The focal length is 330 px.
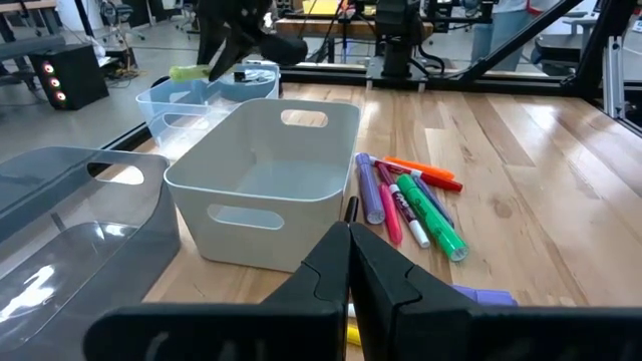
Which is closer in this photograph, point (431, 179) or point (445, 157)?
point (431, 179)

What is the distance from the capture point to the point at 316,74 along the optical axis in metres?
0.857

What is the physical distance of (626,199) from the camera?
390 millimetres

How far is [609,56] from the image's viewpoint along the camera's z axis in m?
0.703

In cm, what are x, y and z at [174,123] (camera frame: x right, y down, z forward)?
(-20.0, -7.8, 43.1)

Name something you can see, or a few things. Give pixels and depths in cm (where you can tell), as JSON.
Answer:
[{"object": "loose markers", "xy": [411, 196], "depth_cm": 36.1}, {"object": "clear bin", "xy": [186, 100]}, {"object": "white bin", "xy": [267, 164], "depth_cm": 44.2}]

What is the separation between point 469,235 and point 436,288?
30.2cm

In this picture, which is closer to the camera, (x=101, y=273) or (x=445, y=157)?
(x=101, y=273)

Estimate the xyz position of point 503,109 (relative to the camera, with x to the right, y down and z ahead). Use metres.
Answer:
(0.377, -0.152, 0.677)

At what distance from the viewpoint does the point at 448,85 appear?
78.5 cm

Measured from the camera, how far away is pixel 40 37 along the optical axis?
3224 millimetres

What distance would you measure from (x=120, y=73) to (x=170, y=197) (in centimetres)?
414.1

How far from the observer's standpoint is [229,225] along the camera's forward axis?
0.844 ft

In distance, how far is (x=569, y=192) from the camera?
0.404 meters

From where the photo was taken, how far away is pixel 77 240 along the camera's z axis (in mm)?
319

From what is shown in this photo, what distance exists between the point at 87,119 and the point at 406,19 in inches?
124.95

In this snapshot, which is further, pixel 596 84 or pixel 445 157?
pixel 596 84

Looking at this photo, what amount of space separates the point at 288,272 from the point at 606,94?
2.590ft
